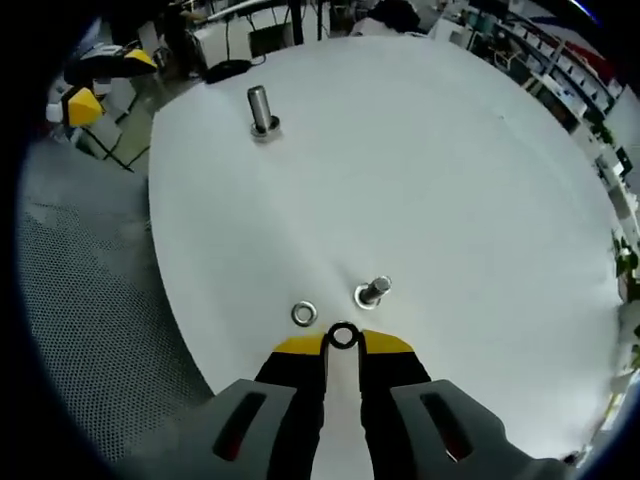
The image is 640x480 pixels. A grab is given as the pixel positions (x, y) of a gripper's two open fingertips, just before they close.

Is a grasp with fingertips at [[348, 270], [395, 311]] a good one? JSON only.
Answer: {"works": true}

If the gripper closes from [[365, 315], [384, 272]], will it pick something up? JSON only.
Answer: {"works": true}

